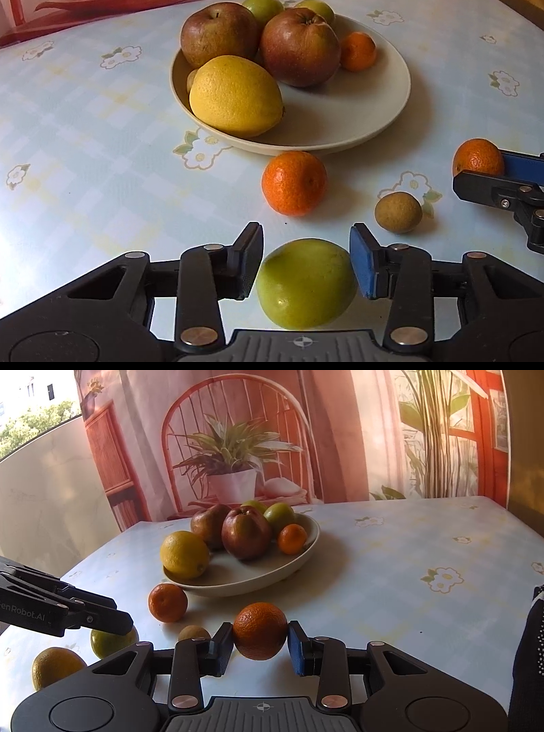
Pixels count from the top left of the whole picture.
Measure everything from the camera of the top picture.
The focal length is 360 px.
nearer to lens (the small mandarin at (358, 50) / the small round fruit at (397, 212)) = The small round fruit
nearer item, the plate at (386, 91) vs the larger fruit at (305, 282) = The larger fruit
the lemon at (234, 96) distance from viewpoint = 21.8 cm
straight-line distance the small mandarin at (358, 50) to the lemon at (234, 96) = 13.1 cm
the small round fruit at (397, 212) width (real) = 2.8 cm
